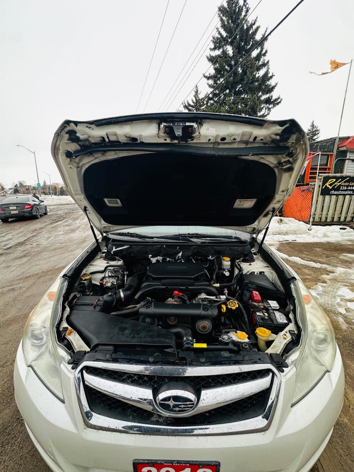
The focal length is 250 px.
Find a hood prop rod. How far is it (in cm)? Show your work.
Position in the image: (92, 228)
Opposite edges: (84, 206), (100, 251)
Size in pixels = √((100 − 84)² + (251 − 206)²) = 48 px
True size ≈ 30.0 cm
Depth = focal length × true size / size in pixels = 250 × 30.0 / 48 = 156.2 cm
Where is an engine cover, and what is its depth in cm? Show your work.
Position in the image: (178, 310)
Opposite edges: (139, 310), (217, 311)
Size in pixels = √((217 − 139)² + (311 − 310)²) = 78 px
True size ≈ 38.7 cm
Depth = focal length × true size / size in pixels = 250 × 38.7 / 78 = 124.0 cm
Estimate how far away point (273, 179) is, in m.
1.431
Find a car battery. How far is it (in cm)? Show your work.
Position in the image: (269, 316)
Opposite edges: (250, 305), (286, 326)
Size in pixels = √((286 − 250)² + (326 − 305)²) = 42 px
True size ≈ 20.7 cm
Depth = focal length × true size / size in pixels = 250 × 20.7 / 42 = 123.2 cm
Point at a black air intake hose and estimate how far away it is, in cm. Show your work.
Position in the image: (121, 293)
Opposite edges: (105, 304), (138, 281)
Size in pixels = √((138 − 105)² + (304 − 281)²) = 40 px
True size ≈ 22.8 cm
Depth = focal length × true size / size in pixels = 250 × 22.8 / 40 = 142.5 cm
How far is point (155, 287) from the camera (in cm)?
145.3
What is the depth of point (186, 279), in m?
1.497
